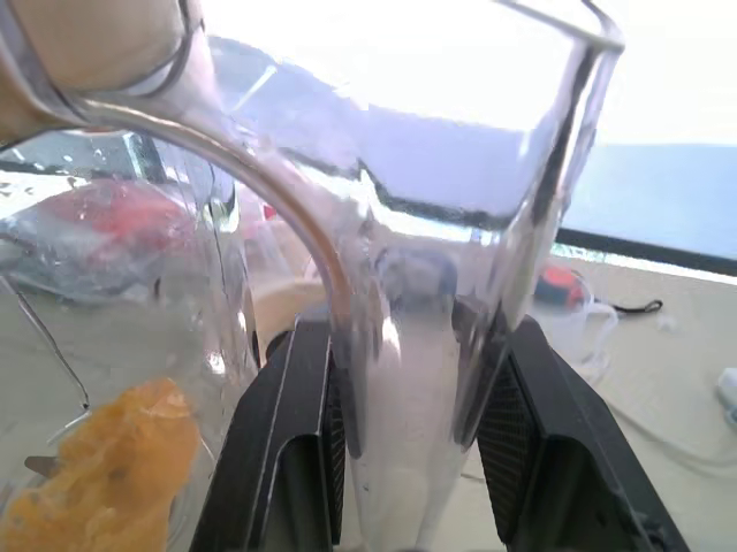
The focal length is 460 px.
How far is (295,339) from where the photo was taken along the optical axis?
7.3 centimetres

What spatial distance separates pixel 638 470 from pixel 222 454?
0.05m

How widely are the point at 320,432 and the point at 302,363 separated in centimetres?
1.2

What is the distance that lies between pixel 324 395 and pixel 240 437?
13 millimetres

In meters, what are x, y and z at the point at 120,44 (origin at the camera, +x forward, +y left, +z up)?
(0.078, 0.042, 0.040)

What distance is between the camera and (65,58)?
7.5 centimetres

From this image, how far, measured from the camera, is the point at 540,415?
0.205 feet

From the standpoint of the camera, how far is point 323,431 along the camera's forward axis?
0.200 feet

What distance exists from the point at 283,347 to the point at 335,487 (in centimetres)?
2.2

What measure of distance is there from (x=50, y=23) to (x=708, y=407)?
1.631 ft

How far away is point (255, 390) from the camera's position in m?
0.07

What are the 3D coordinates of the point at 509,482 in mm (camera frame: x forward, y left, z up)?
(68, -22, -31)

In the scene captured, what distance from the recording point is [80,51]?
0.08m

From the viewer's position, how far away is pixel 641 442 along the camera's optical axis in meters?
0.36

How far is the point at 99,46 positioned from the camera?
0.251 ft

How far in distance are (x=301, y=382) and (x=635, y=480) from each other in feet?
0.15

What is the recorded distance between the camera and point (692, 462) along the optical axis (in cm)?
34.7

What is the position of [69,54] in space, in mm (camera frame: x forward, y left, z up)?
(75, 49, 37)
